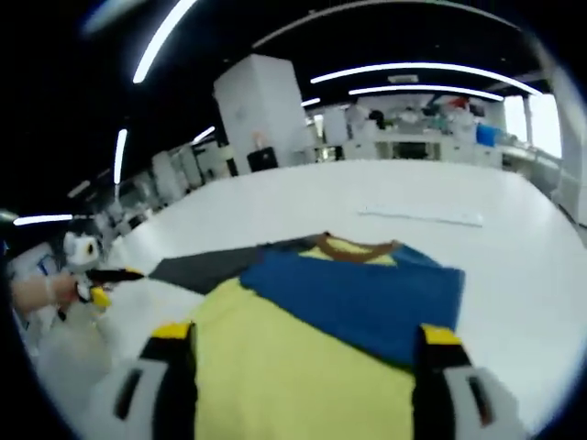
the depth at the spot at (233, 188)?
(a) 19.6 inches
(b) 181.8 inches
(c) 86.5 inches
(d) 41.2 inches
d
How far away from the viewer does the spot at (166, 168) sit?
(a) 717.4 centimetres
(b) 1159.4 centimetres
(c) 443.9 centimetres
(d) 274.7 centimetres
c
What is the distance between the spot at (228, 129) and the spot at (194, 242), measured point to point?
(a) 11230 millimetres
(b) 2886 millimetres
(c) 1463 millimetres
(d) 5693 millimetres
b
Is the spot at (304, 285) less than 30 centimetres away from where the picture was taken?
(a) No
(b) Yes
b
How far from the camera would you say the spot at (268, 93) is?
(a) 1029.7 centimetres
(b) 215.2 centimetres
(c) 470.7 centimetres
b
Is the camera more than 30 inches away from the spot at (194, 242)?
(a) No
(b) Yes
a
